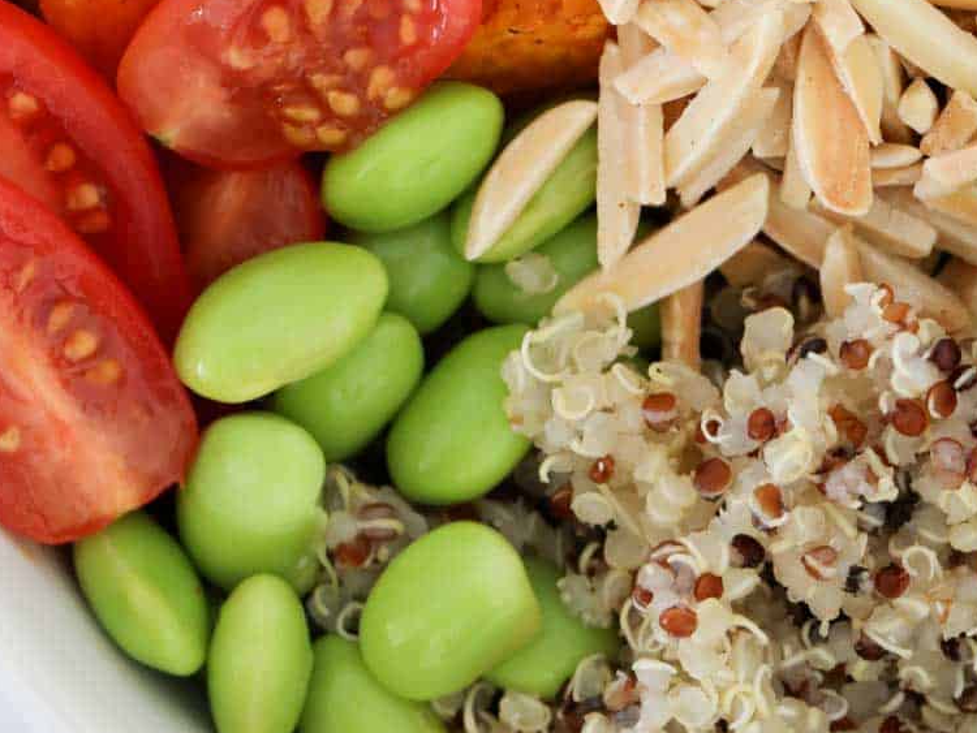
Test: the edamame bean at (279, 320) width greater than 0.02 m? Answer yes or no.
No
